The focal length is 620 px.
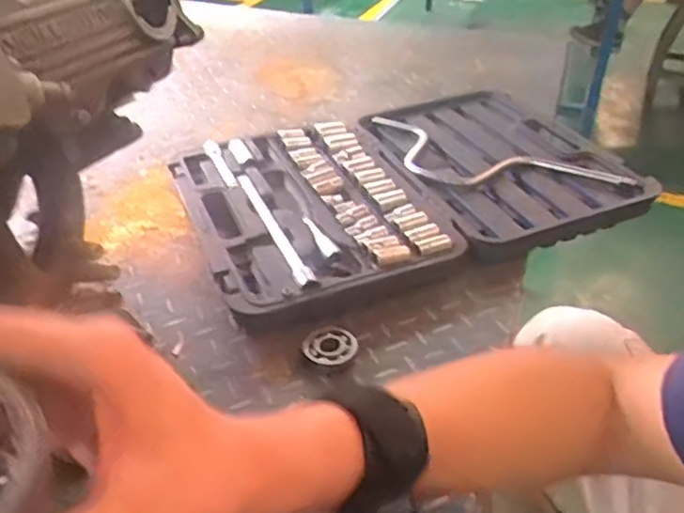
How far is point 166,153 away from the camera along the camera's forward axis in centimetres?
99.1

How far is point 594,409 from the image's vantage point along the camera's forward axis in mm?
357

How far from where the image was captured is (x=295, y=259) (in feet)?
2.218

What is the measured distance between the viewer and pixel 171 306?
0.682 meters

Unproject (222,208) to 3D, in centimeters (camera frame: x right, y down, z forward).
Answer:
(-15.0, -6.0, 76.9)

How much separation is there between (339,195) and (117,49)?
1.228 ft

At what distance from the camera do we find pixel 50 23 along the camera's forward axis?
40.5 centimetres

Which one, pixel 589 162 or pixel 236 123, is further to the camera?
pixel 236 123

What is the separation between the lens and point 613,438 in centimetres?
36.0

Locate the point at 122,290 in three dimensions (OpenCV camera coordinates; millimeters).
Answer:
(-252, 39, 708)

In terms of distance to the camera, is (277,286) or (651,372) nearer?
(651,372)

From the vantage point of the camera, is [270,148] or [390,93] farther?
[390,93]

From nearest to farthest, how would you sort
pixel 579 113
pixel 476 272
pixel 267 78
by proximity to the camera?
pixel 476 272
pixel 267 78
pixel 579 113

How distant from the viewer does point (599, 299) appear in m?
1.870

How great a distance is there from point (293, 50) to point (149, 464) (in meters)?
1.317

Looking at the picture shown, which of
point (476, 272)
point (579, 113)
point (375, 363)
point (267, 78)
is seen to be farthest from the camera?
point (579, 113)

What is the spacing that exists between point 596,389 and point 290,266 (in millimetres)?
377

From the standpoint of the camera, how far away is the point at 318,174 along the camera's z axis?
2.695ft

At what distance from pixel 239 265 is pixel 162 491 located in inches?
19.74

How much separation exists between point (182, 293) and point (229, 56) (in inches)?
30.84

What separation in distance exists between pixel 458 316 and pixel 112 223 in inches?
18.42

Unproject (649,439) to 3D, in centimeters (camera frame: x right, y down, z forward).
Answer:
(17.7, 10.5, 35.4)

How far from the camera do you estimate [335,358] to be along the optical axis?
58.6 centimetres
